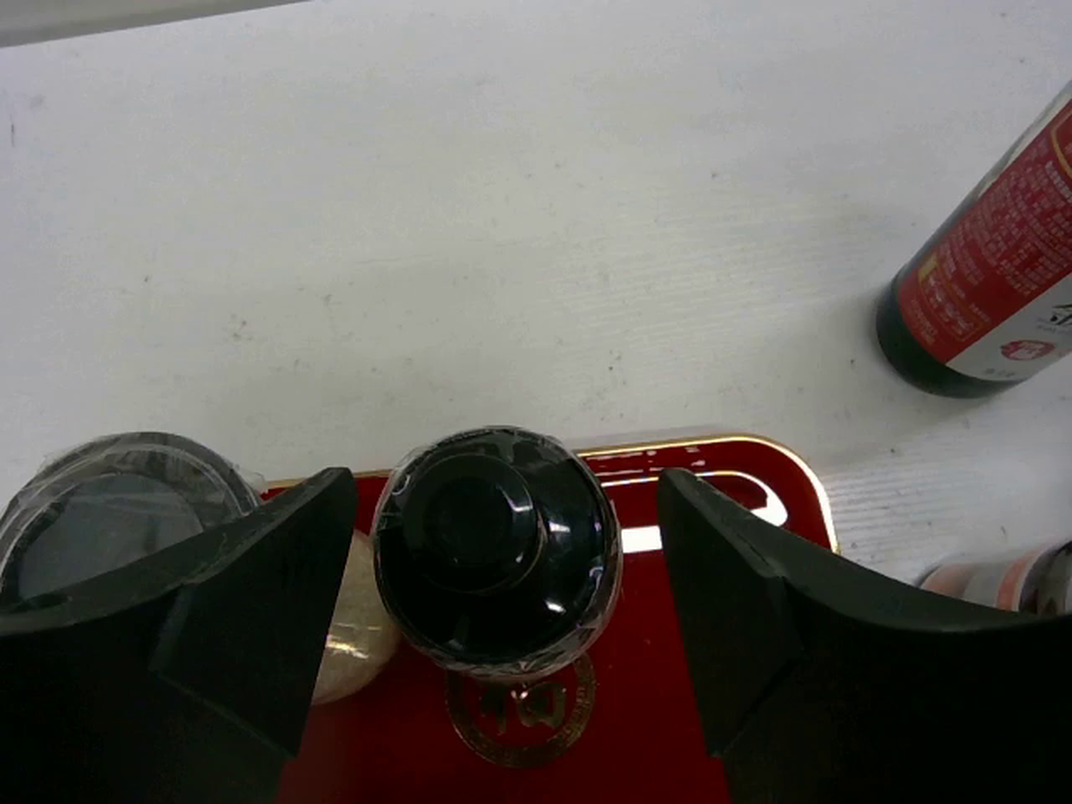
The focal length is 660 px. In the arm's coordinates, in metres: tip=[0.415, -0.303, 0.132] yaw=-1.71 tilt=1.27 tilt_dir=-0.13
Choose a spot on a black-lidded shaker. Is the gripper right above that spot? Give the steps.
Black-lidded shaker: at (496, 545)
Where the gripper would land: (502, 484)
Error right in the picture ≈ 0.001 m
Error up in the picture ≈ -0.019 m
Picture right, in the arm's axes = (cos(yaw), sin(yaw)) = (cos(-1.71), sin(-1.71)) = (-0.139, -0.990)
Picture up, in the arm's axes = (-sin(yaw), cos(yaw)) = (0.990, -0.139)
Move = error right × picture right + error up × picture up = 0.001 × (-0.139, -0.990) + (-0.019) × (0.990, -0.139) = (-0.019, 0.002) m
New position = tip + move = (0.415, -0.303) + (-0.019, 0.002) = (0.396, -0.301) m
Length of the move = √((-0.019)² + 0.002²) = 0.019 m
Lined up (within 0.02 m)? 0.019 < 0.02, so yes
